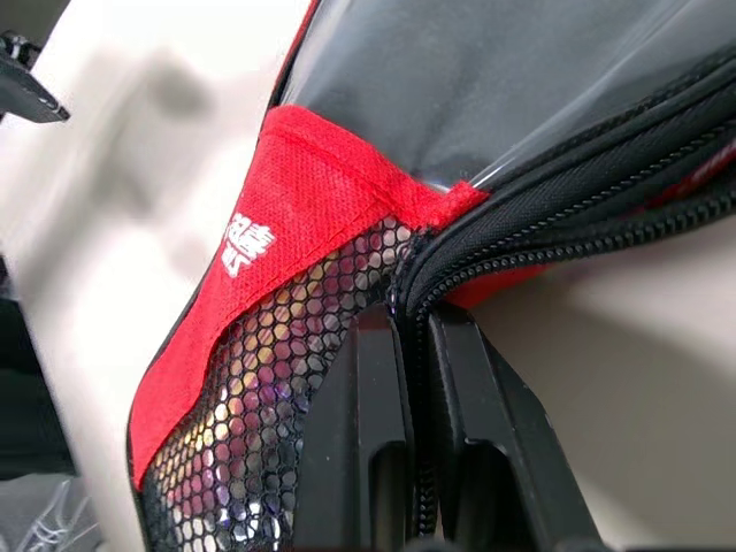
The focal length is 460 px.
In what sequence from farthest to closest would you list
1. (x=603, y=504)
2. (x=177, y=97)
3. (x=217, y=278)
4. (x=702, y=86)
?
1. (x=177, y=97)
2. (x=217, y=278)
3. (x=603, y=504)
4. (x=702, y=86)

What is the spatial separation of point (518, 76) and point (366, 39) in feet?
0.139

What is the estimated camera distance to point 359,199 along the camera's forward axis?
0.329 feet

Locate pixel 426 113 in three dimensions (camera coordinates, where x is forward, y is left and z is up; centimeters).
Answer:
(10.9, -1.5, 3.9)

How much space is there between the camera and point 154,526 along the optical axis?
115 mm

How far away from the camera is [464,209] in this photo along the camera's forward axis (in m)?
0.085

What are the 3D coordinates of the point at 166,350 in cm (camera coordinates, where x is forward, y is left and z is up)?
(13.5, 5.9, -2.2)

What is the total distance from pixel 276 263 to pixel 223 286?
17 millimetres

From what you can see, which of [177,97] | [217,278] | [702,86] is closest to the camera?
[702,86]

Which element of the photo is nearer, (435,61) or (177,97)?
(435,61)

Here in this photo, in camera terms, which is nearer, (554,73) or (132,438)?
(554,73)

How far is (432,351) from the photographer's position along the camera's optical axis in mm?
77

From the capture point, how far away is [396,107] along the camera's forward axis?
0.112 m

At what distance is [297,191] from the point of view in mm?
108

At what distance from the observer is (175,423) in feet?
0.384

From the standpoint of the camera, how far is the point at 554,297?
101 millimetres

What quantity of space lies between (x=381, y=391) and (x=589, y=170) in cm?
4.7

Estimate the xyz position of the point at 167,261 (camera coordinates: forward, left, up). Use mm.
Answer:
(211, 91, 7)

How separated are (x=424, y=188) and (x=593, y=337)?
4.8 centimetres

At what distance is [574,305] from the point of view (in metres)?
0.099

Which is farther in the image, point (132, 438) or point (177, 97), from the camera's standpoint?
point (177, 97)

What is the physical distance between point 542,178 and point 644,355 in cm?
4.4
